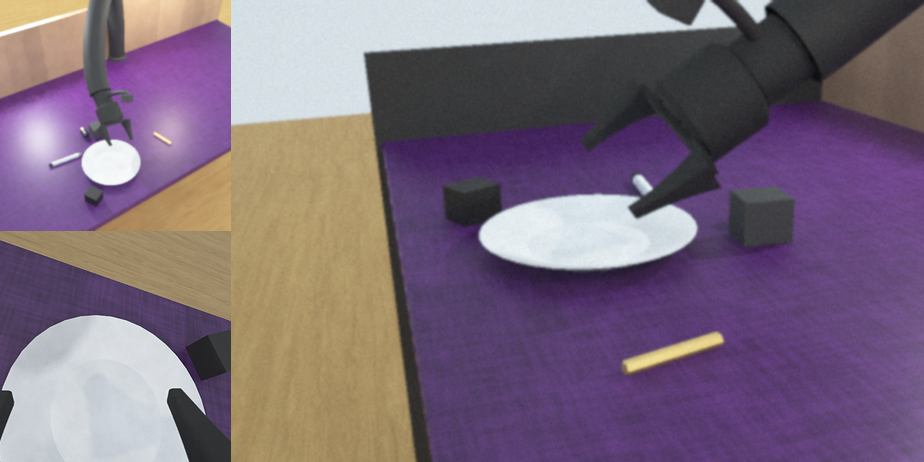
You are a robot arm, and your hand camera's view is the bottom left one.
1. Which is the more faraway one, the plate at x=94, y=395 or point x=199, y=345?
Point x=199, y=345
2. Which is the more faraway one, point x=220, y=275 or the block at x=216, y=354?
Point x=220, y=275
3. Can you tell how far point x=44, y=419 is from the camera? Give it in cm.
About 19 centimetres
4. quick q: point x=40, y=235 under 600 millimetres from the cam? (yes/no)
No
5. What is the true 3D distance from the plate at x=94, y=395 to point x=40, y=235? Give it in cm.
About 120 centimetres
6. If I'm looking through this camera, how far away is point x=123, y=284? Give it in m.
About 0.30 metres
